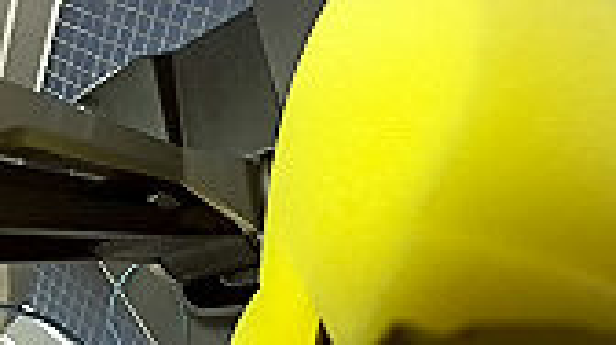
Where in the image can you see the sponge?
(441, 166)

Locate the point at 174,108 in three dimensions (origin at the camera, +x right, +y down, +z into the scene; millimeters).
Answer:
(-201, -108, 514)

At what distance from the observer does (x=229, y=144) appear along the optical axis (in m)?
0.477

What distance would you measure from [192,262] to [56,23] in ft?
3.311

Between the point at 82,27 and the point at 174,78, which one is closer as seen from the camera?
the point at 174,78

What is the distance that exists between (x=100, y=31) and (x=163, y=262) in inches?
33.04

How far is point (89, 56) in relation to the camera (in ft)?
3.002

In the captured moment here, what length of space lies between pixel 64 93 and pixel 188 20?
482 millimetres

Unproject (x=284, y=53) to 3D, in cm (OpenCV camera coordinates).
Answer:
(-2.0, -16.0, 41.9)

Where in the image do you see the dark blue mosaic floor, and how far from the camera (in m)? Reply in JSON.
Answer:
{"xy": [119, 42], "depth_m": 0.877}

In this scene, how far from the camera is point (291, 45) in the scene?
1.361 ft

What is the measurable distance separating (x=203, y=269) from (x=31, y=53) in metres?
1.027

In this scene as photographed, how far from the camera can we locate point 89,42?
0.911m

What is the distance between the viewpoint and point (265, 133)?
456mm

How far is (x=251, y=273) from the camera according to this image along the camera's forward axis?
45.2cm

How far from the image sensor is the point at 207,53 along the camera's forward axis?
0.518m

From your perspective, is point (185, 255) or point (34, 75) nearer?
point (185, 255)

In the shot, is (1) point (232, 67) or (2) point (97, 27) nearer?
(1) point (232, 67)

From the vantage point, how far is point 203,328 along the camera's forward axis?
444 mm
